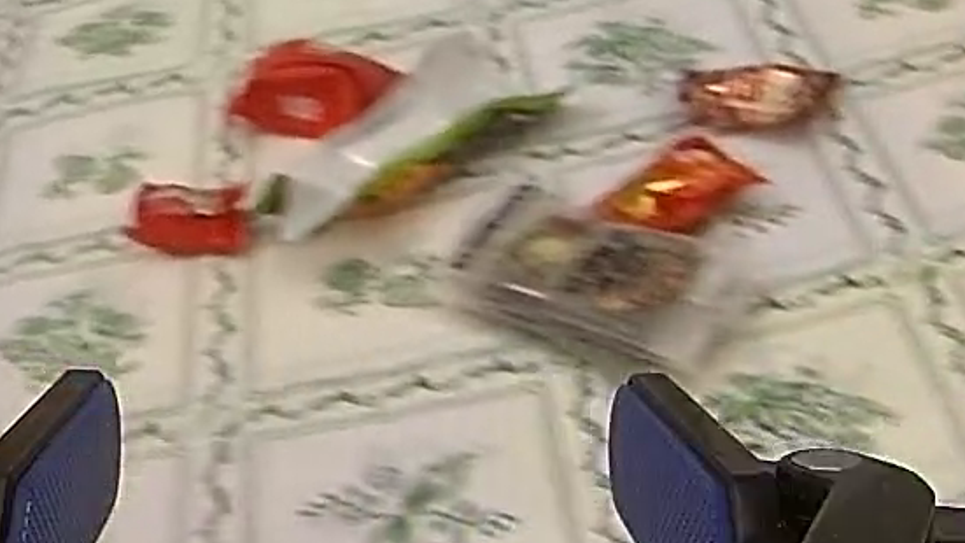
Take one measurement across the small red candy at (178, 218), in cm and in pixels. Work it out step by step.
Actual span ≈ 3.9 cm
Endpoints: (130, 218), (251, 218)
Span in pixels = 251 - 130 = 121 px
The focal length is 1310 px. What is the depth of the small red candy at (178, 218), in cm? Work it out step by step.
Distance = focal length × actual span / span in pixels = 1310 × 3.9 / 121 = 42.2 cm
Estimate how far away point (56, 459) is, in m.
0.107
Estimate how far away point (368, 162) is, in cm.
40.8
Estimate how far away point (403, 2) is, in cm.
51.3
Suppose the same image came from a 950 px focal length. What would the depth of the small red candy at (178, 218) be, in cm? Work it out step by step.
Distance = focal length × actual span / span in pixels = 950 × 3.9 / 121 = 30.6 cm
